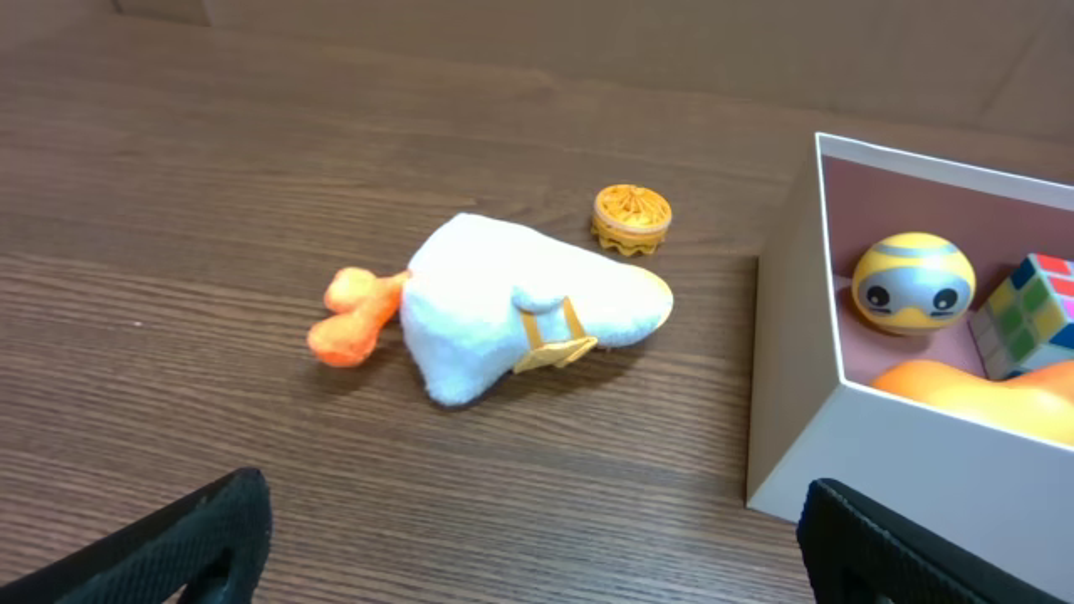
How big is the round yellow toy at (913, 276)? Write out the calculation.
Physical size ≈ 5.6 cm
Endpoints: (913, 234), (913, 334)
Size in the image = 334 − 234 = 100 px
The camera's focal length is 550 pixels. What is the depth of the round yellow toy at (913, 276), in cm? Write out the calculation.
Depth = focal length × physical size ÷ size in the image = 550 × 5.6 ÷ 100 = 30.8 cm
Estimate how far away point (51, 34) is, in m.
0.539
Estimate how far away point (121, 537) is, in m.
0.068
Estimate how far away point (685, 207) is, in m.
0.409
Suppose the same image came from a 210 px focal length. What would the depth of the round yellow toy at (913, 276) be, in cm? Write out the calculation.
Depth = focal length × physical size ÷ size in the image = 210 × 5.6 ÷ 100 = 11.8 cm
